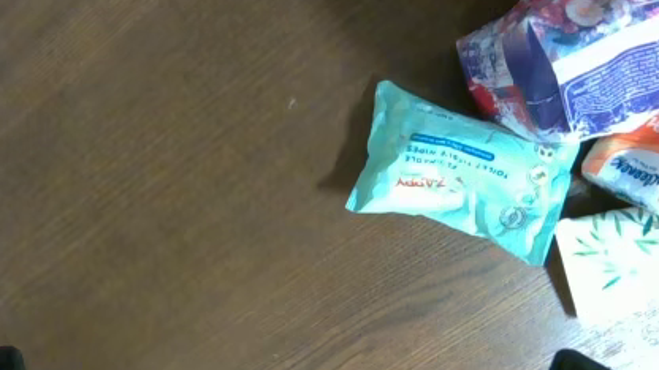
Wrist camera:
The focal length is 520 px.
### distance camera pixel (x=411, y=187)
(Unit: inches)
12.5 inches

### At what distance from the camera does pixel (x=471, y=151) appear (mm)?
307 millimeters

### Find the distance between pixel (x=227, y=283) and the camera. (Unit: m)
0.351 meters

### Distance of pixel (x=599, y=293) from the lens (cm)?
32.8 centimeters

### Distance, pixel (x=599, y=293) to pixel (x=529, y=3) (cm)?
18.9 centimeters

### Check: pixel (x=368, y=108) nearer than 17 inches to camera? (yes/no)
Yes

